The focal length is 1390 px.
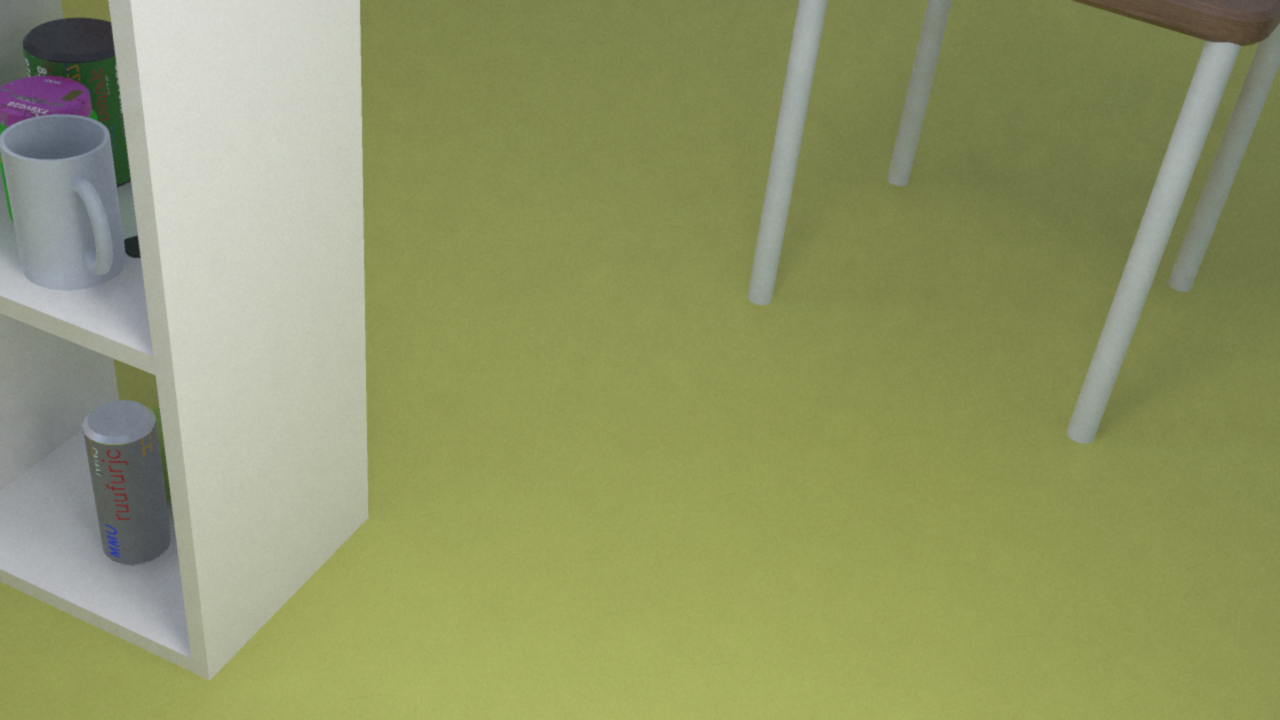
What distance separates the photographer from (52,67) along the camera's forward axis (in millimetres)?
983

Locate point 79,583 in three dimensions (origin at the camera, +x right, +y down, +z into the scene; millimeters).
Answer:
(-445, 177, 1103)

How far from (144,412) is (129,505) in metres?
0.075

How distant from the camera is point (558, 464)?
1.305 metres

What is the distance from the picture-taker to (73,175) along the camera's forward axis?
2.932 feet

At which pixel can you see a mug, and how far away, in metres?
(64, 201), 0.900 metres

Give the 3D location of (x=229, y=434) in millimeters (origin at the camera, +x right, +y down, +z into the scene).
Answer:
(-287, 52, 971)

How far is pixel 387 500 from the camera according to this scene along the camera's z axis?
1240 mm

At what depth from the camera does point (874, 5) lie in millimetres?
2370

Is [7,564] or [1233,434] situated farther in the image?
[1233,434]

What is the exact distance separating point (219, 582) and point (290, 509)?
87 mm

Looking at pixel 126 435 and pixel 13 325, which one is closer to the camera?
pixel 126 435

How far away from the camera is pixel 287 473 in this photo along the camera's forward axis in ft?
3.490

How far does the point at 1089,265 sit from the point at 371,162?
90.2 centimetres

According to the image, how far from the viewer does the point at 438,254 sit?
5.193 ft

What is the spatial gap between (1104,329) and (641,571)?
1.705 ft

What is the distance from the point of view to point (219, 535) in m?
1.002

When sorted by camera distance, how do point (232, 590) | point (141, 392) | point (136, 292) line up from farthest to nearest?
point (141, 392) > point (232, 590) > point (136, 292)
